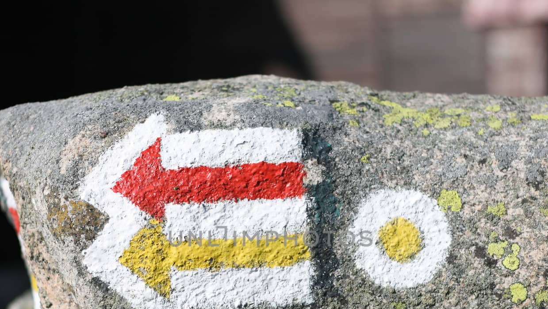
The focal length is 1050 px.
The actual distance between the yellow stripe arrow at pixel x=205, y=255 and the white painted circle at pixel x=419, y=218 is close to two hundred twenty-four millimetres.
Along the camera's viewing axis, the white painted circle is one thousand eighty-six millimetres out.
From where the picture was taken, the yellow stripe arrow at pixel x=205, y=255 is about one thousand seventy-one millimetres away.
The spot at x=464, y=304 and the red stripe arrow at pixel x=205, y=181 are two hundred ninety-three millimetres apart.
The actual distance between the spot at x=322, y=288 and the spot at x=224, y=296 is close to one hundred one millimetres.
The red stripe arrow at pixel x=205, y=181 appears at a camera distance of one thousand sixty-eight millimetres.
